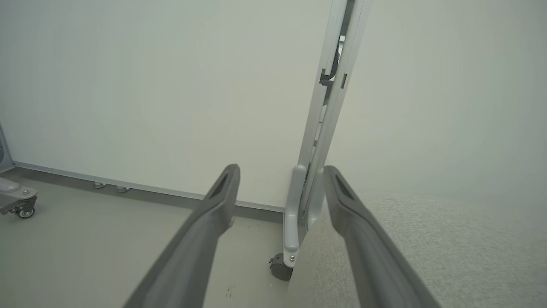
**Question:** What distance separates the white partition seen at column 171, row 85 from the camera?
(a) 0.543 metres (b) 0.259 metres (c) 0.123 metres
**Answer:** a

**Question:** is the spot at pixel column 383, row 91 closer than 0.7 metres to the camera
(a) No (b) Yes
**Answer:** b

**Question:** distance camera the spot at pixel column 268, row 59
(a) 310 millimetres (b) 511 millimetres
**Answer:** b

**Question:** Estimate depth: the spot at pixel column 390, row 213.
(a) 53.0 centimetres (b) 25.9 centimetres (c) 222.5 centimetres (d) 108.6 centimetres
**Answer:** b

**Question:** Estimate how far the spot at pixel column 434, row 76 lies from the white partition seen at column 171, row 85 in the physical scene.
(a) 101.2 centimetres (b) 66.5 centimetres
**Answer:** b

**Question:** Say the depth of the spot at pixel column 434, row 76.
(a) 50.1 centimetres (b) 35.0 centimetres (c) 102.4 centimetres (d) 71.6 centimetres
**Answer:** a

